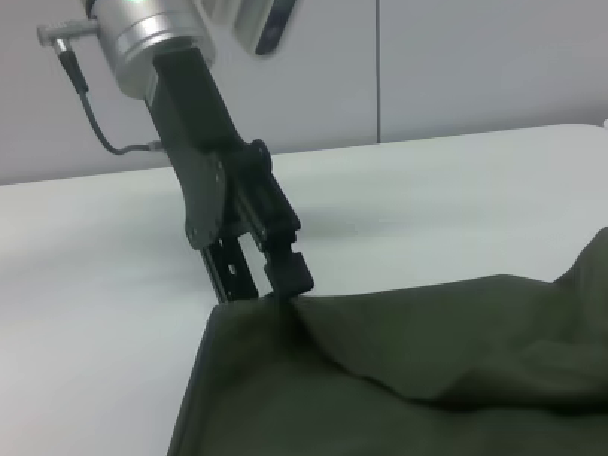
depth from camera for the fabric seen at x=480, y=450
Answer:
0.368 m
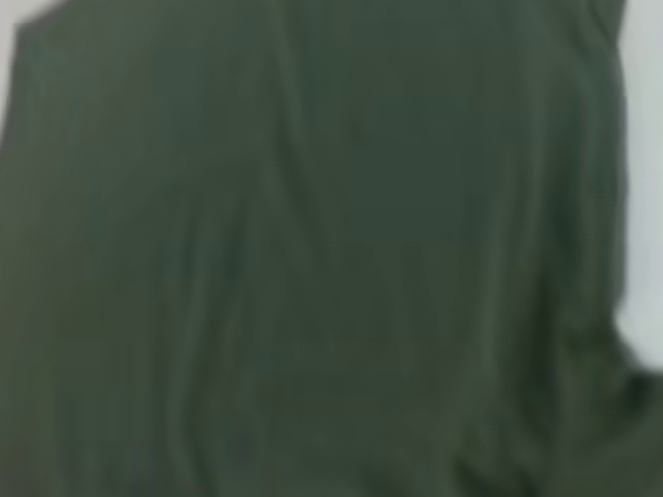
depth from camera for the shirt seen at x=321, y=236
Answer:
0.425 m
